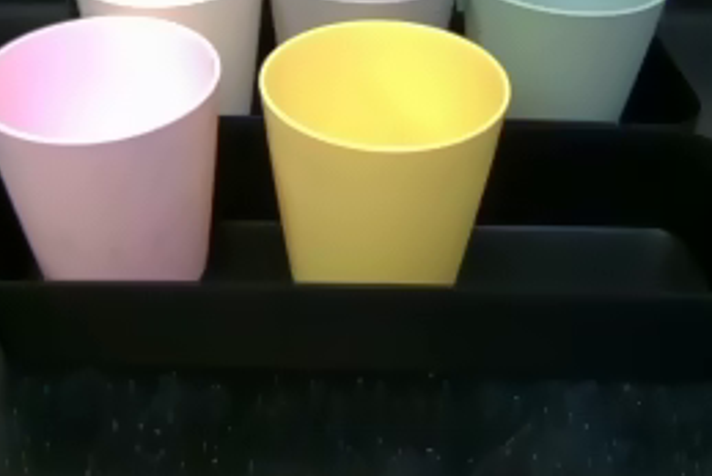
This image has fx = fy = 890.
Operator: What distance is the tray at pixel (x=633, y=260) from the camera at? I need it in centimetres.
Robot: 32.4 centimetres
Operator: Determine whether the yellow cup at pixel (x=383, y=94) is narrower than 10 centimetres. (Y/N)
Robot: Y
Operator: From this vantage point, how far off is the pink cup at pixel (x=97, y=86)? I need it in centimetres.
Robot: 29.1 centimetres
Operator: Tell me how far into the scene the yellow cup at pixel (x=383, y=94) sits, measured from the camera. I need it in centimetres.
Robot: 29.6 centimetres
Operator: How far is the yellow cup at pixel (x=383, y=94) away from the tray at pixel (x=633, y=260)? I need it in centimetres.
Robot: 11.5 centimetres
